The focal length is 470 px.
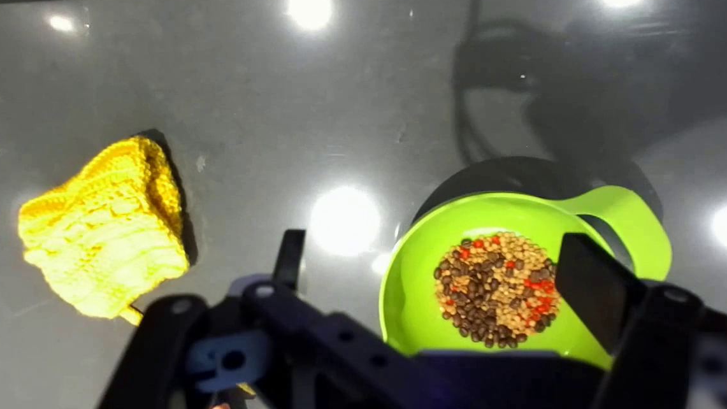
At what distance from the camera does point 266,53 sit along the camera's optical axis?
451 mm

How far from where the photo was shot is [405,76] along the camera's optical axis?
43.8 centimetres

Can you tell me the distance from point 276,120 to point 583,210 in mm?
285

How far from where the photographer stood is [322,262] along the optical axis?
1.563 feet

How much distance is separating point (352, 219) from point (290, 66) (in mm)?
161

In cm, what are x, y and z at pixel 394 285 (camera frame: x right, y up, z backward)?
(2.6, -6.9, -39.9)

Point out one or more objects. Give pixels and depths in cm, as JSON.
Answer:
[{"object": "lime-green bowl", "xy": [406, 302], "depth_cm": 43.2}, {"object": "yellow knitted cloth", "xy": [105, 231], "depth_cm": 45.6}]

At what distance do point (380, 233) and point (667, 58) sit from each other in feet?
0.961

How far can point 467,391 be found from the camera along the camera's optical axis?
79 mm

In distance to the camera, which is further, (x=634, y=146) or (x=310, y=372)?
(x=634, y=146)

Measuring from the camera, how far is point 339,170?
45.9 centimetres

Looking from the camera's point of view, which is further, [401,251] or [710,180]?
[710,180]

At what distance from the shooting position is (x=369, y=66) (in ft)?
1.445

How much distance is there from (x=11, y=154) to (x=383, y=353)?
22.80 inches

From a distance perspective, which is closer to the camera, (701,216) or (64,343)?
(701,216)

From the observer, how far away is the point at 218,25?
453 mm

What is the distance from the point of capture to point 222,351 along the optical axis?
4.28 inches

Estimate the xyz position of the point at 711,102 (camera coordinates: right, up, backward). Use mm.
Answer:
(296, 87, -407)
